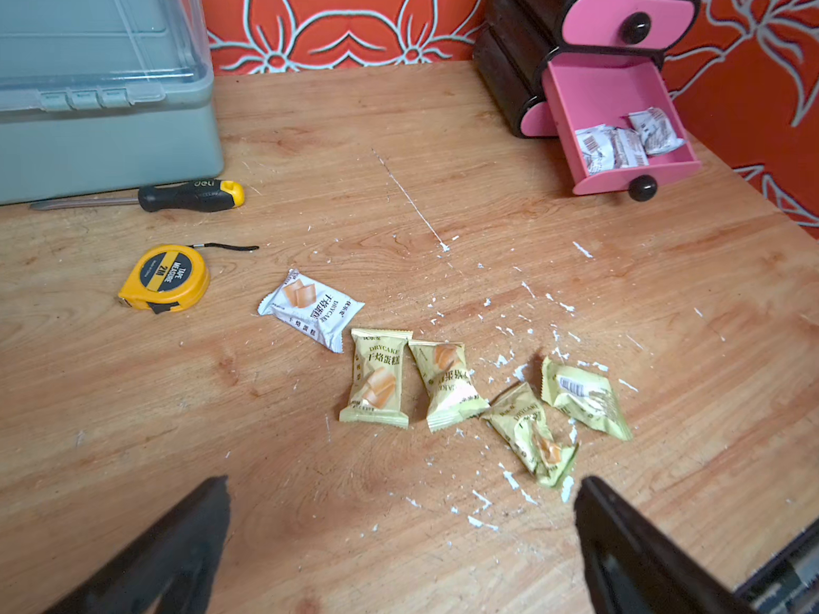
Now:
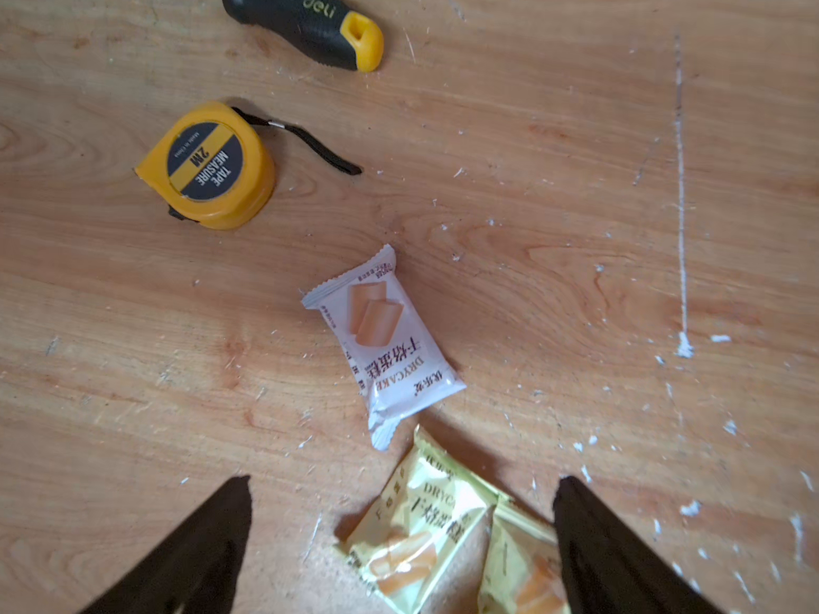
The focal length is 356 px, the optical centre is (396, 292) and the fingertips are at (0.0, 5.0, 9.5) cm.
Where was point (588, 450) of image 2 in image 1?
[435, 305]
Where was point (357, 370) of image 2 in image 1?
[306, 326]
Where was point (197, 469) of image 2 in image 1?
[233, 442]
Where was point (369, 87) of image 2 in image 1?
[242, 213]
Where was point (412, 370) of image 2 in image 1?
[334, 307]
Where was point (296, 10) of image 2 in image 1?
[191, 189]
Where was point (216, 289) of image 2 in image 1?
[197, 340]
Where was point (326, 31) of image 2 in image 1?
[213, 192]
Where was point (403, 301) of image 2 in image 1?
[313, 282]
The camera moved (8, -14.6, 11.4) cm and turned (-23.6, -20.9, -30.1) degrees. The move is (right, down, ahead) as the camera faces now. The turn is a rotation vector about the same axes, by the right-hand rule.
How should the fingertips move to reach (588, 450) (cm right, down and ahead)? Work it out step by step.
In image 1: (435, 305)
Lens distortion: small
With the camera's turn undone = (435, 305) rotated by (23.6, 20.9, 30.1) degrees = (609, 211)
Disparity in y = 211 − 450 = -239 px
Pixels from centre = 211 − 292 = -81 px
Depth = (focal length × move down − pixels from centre × move ahead) / disparity = (356 × (-14.6) − (-81) × 11.4) / (-239) = (-5197.6 − (-923.4)) / (-239) = -4274.2 / (-239) = 17.9 cm
Right of the camera ≈ 9.6 cm
Down from the camera ≈ 7.5 cm
From the fingertips = (right, down, depth) − fingertips = (9.6, 7.5, 17.9) − (0.0, 5.0, 9.5) = (9.6, 2.5, 8.4) cm
Between the fingers? no
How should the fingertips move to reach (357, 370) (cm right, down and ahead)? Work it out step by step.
In image 1: (306, 326)
Lens distortion: small
With the camera's turn undone = (306, 326) rotated by (23.6, 20.9, 30.1) degrees = (467, 164)
Disparity in y = 164 − 370 = -206 px
Pixels from centre = 164 − 292 = -128 px
Depth = (focal length × move down − pixels from centre × move ahead) / disparity = (356 × (-14.6) − (-128) × 11.4) / (-206) = (-5197.6 − (-1459.2)) / (-206) = -3738.4 / (-206) = 18.1 cm
Right of the camera ≈ -2.0 cm
Down from the camera ≈ 3.7 cm
From the fingertips = (right, down, depth) − fingertips = (-2.0, 3.7, 18.1) − (0.0, 5.0, 9.5) = (-2.0, -1.3, 8.6) cm
Between the fingers? no
